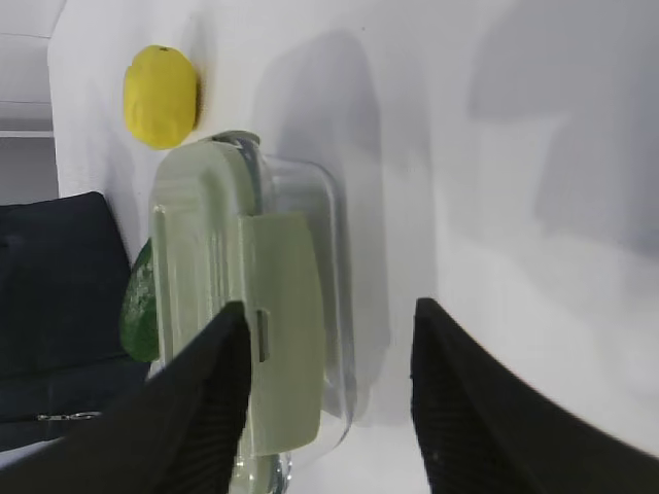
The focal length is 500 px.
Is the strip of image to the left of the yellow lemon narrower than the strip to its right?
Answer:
Yes.
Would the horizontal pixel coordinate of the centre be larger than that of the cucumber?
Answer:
Yes.
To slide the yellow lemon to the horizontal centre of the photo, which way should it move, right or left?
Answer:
Right.
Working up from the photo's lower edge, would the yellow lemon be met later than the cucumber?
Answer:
Yes.
